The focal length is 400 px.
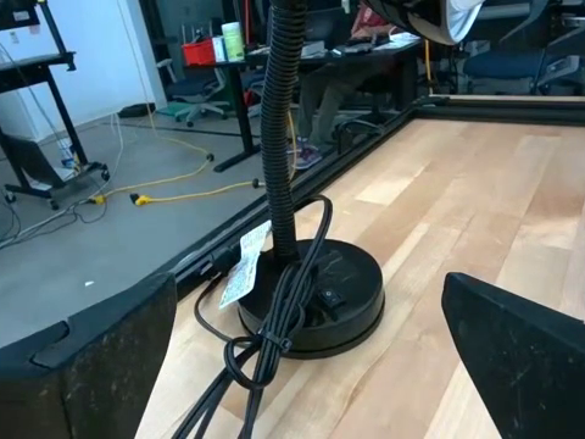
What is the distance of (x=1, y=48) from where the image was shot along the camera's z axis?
2.71m

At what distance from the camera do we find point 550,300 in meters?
0.31

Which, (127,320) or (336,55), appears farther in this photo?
(336,55)

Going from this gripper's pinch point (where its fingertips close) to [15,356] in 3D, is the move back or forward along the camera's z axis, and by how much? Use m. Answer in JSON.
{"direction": "back", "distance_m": 0.050}

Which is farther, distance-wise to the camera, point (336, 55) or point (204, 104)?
point (204, 104)

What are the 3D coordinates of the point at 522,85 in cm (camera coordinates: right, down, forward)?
(127.2, -73.9, 222.7)

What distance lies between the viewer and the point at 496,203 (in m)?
0.45

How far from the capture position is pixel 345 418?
0.811ft

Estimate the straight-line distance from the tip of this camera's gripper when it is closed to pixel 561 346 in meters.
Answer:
0.06

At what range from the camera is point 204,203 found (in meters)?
2.32

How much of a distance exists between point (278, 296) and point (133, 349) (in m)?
0.19

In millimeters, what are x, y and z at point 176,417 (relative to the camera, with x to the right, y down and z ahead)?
(-79, 135, 262)

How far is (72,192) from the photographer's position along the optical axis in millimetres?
2588

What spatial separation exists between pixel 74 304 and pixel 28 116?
182.0 centimetres

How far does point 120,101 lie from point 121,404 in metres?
4.24

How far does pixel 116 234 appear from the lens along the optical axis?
218.4 cm

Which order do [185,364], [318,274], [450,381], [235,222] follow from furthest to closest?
1. [235,222]
2. [318,274]
3. [185,364]
4. [450,381]

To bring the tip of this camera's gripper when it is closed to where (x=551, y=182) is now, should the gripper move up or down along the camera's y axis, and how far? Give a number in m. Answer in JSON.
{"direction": "up", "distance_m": 0.064}

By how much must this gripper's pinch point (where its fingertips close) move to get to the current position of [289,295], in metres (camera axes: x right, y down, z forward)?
(-0.008, 0.031, 0.157)

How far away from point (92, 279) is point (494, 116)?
1.78 metres

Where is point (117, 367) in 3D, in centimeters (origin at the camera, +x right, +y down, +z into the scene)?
(-3.4, 2.9, 7.4)

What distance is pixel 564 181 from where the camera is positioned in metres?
0.47

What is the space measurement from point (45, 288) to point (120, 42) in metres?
2.72

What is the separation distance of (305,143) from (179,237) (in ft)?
2.66

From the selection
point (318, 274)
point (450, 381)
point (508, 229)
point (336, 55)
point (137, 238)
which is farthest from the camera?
point (137, 238)

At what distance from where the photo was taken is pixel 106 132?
12.503 feet

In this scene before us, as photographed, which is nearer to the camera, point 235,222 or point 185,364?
point 185,364
